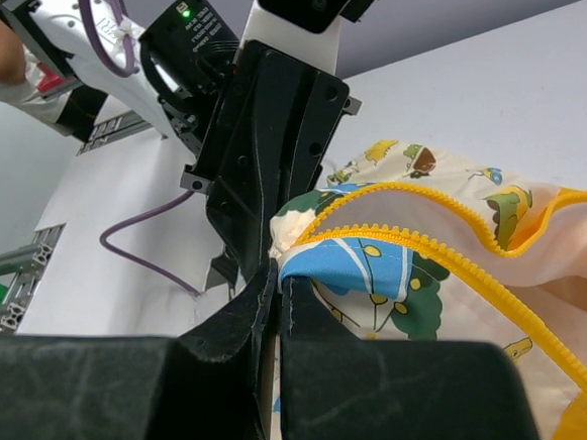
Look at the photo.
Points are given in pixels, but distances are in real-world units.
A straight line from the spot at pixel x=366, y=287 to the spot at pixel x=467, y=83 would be 51.2 centimeters long.
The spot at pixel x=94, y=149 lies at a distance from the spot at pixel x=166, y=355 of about 96.1 centimeters.
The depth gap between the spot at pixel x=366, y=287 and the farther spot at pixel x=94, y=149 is 75.6 centimeters.
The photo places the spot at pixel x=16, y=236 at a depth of 195.2 centimeters.
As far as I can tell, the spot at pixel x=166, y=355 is 3.3 centimeters from the camera.
